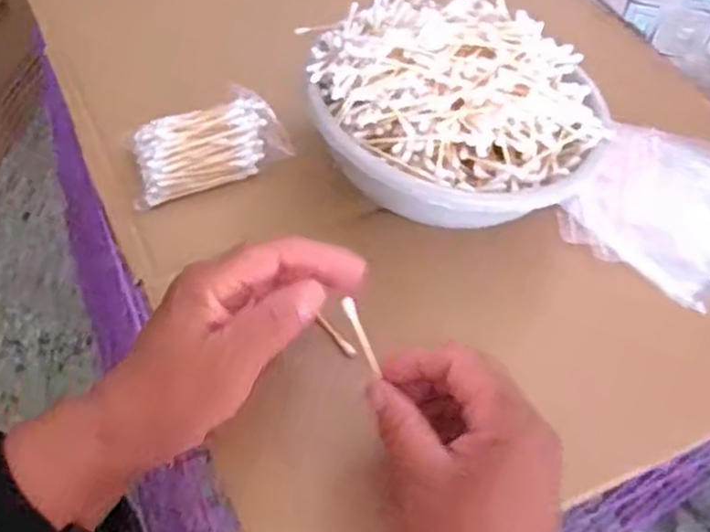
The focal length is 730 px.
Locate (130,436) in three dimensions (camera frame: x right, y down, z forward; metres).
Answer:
(-0.104, 0.076, 0.325)

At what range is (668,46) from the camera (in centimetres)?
91.1

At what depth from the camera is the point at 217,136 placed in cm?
46.7

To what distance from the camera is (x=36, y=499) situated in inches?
12.20

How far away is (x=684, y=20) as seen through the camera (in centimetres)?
89.0

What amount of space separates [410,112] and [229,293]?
0.17 m

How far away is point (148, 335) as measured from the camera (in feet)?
1.12

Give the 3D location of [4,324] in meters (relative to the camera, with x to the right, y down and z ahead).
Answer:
(-0.522, 0.086, 1.019)

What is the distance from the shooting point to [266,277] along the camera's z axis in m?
0.35

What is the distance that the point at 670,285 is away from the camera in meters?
0.51

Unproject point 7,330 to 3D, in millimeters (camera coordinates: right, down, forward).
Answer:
(-517, 94, 1022)

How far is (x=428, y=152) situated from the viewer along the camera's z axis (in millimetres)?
444

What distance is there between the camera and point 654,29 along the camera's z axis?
90.1cm
